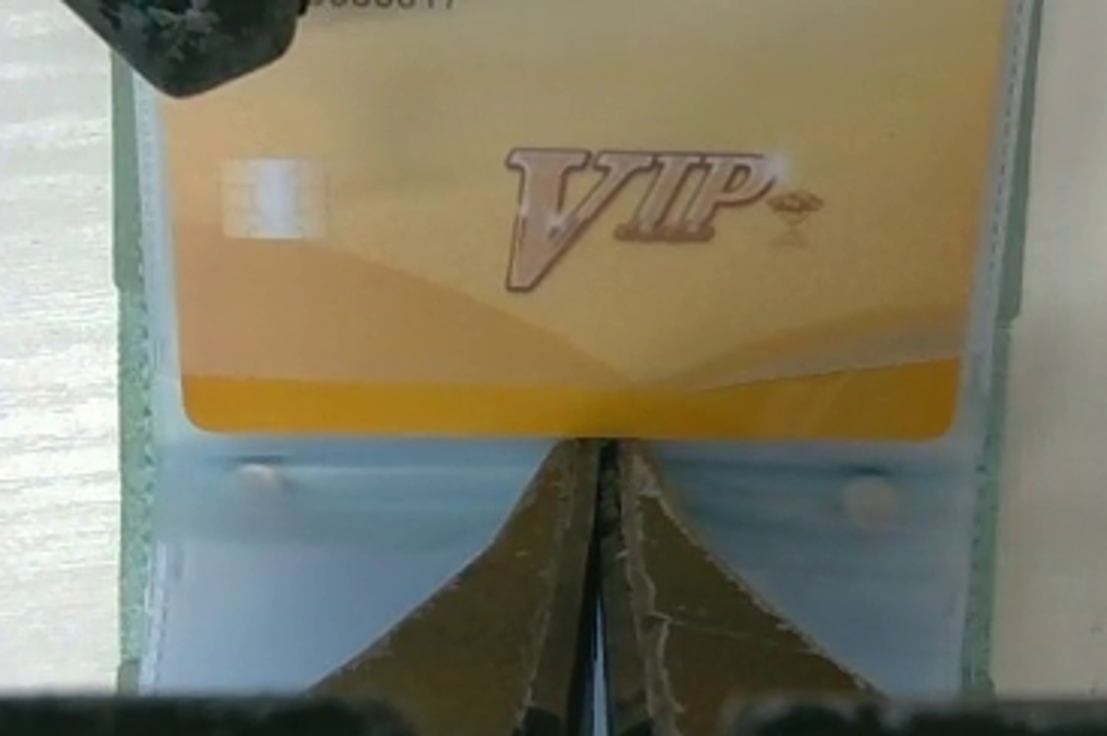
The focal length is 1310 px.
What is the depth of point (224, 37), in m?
0.092
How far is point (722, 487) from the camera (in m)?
0.145
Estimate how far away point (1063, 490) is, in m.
0.159
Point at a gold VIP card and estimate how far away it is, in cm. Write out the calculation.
Position in the image: (592, 197)
Edge pixels: (163, 177), (995, 188)
Size in the image = √((995 − 163)² + (188 − 177)²) = 832 px
Actual size ≈ 8.6 cm
Distance = focal length × actual size ÷ size in the image = 1310 × 8.6 ÷ 832 = 13.5 cm
